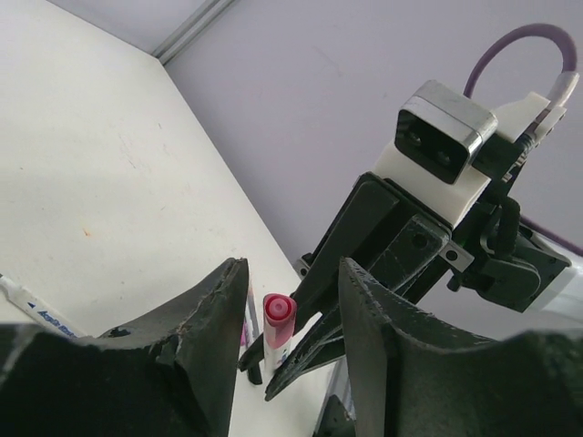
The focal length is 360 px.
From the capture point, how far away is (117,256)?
13.62 inches

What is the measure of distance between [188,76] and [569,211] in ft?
2.552

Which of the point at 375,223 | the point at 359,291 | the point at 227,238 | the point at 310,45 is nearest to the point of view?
the point at 359,291

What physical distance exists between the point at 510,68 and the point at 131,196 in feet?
2.084

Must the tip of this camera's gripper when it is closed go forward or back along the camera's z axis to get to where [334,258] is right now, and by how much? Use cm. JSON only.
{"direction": "forward", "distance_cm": 4.9}

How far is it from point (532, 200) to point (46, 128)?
0.702 m

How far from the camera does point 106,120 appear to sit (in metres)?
0.463

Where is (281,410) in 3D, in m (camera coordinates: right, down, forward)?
(-0.013, 0.226, 0.425)

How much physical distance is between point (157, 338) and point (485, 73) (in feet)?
2.344

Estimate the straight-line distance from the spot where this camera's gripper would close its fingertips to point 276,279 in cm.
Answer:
48.1

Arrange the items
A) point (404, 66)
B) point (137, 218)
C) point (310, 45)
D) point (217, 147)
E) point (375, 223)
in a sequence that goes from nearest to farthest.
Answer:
point (375, 223)
point (137, 218)
point (404, 66)
point (310, 45)
point (217, 147)

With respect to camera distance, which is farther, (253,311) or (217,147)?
(217,147)

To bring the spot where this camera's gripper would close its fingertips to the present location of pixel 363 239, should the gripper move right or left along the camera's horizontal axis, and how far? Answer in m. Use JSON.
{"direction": "right", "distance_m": 0.039}

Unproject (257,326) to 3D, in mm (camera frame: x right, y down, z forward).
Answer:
(-45, 137, 468)

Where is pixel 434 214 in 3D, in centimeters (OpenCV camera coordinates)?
(7.5, -0.4, 18.9)

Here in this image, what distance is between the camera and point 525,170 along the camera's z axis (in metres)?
0.595

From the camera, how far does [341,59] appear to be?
0.693 m

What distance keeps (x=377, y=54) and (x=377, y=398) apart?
70.8 cm

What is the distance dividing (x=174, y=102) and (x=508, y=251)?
63.4 centimetres

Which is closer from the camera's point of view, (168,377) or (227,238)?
(168,377)

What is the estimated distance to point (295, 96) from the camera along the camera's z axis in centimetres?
72.4

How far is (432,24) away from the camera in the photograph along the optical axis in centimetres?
64.1

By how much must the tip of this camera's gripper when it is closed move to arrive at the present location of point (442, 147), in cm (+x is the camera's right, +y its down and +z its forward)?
(7.2, -5.4, 2.1)

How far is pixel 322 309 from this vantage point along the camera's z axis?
0.632ft

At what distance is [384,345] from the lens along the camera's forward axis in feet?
0.240

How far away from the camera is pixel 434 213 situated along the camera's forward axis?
0.188 m

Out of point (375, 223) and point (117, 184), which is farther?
point (117, 184)
